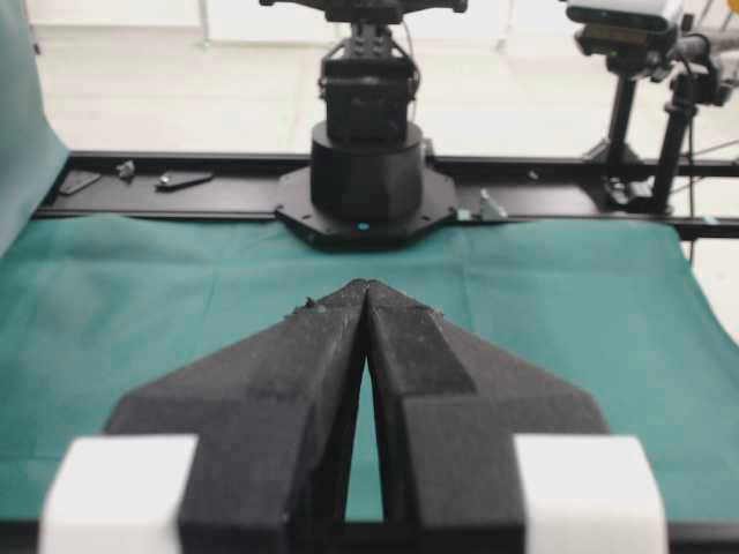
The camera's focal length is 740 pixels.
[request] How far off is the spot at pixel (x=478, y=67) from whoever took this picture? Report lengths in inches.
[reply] Its depth is about 138.1 inches.
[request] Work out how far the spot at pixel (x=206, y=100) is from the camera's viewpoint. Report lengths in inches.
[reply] I'd estimate 122.8 inches.
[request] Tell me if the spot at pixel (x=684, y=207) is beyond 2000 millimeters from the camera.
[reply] No.
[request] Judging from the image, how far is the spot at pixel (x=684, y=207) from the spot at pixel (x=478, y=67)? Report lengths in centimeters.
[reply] approx 282.2 centimeters
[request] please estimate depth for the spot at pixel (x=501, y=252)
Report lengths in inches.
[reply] 28.5 inches from the camera.
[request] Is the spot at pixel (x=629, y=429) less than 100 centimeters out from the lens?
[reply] Yes.
